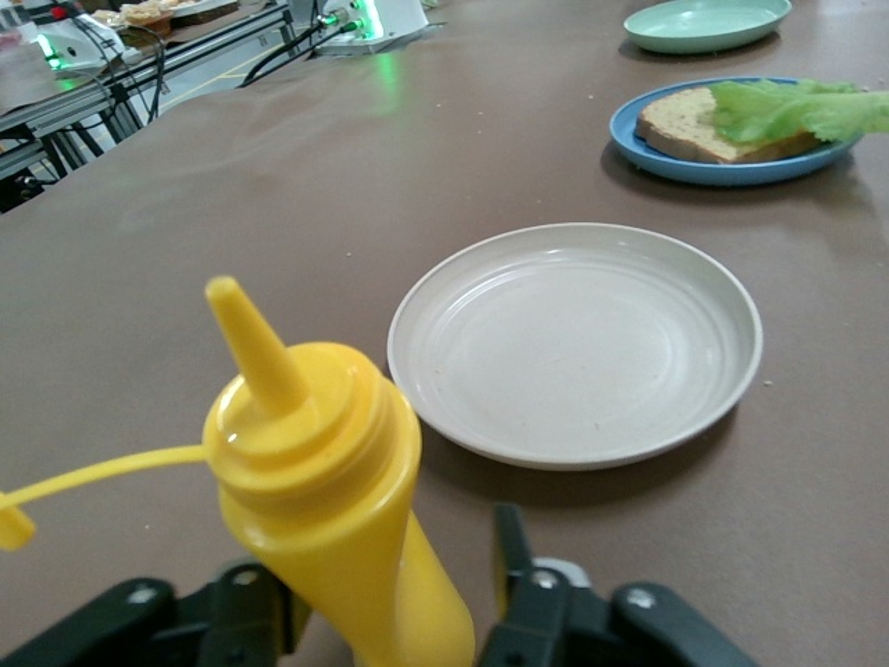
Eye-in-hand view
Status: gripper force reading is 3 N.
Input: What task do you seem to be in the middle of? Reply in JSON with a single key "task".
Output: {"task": "preparing a sandwich"}
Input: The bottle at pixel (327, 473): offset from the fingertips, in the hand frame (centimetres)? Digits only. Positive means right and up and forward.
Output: (-1.0, 4.5, -6.8)
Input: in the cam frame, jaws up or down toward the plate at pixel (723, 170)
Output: up
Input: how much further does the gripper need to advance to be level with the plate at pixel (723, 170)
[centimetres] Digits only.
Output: 24.8
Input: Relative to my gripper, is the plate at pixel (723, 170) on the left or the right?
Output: right
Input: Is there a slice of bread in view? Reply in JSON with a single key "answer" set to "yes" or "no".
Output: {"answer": "yes"}
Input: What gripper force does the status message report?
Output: The status message reports a gripper force of 3 N.
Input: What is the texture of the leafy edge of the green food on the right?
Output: Its leafy edge is ruffled and crinkled.
